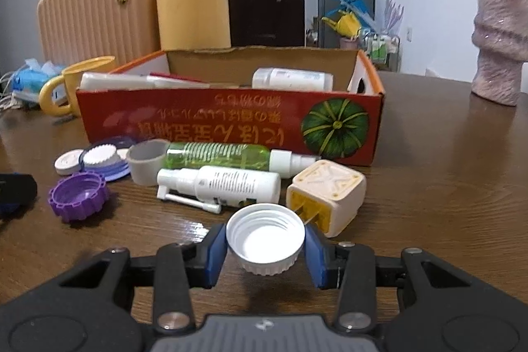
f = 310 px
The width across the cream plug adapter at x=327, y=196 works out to 2.0 inches.
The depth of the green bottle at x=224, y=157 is 9.6 inches.
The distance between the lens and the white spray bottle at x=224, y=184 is 8.6 inches.
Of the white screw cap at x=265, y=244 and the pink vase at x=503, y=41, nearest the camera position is the white screw cap.
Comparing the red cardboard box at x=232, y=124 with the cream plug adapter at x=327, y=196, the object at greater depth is the red cardboard box.
